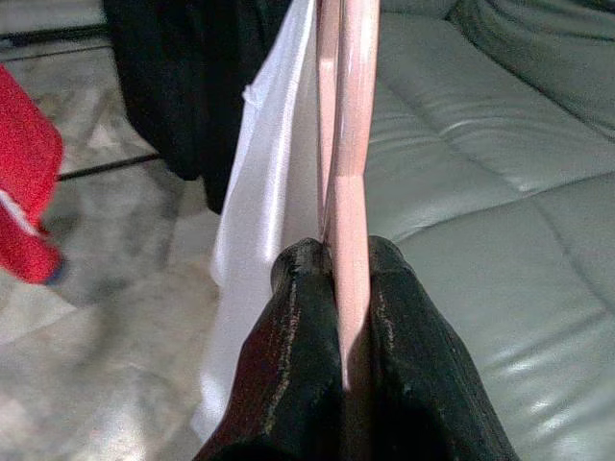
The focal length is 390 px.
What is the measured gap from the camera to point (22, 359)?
717 millimetres

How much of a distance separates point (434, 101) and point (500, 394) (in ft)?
1.687

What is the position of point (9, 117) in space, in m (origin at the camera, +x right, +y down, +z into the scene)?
(-0.300, -0.106, 0.385)

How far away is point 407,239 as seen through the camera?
48.7cm

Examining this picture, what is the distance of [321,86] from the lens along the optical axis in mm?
118

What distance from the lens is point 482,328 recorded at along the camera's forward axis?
1.383 ft

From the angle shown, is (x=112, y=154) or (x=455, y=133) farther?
(x=112, y=154)

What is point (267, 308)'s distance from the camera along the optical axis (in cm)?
6.8

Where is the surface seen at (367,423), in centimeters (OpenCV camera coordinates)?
(0.9, 3.3, 6.4)

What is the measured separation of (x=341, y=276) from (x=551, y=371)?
427mm

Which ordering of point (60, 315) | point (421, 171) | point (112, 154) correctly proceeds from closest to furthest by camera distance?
1. point (421, 171)
2. point (60, 315)
3. point (112, 154)

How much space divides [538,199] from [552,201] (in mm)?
20

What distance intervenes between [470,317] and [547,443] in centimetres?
12.9

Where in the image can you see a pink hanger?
[348, 145]

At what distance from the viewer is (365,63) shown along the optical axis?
0.230ft

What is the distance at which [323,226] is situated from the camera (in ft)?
0.276

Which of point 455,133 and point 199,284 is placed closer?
point 455,133

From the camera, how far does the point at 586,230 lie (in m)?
0.551
